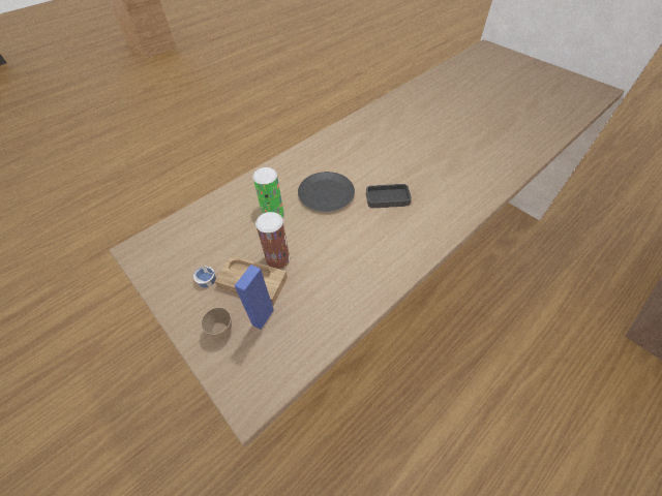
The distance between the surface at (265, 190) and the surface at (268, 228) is 13.2 centimeters.
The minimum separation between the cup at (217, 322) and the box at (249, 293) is 3.2 centimeters.
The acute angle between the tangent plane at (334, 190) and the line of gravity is 90 deg.
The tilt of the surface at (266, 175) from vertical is 89 deg.
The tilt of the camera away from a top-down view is 37 deg.
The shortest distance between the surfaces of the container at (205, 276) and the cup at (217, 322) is 8.0 centimeters.
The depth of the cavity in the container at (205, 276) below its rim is 1.8 centimeters.
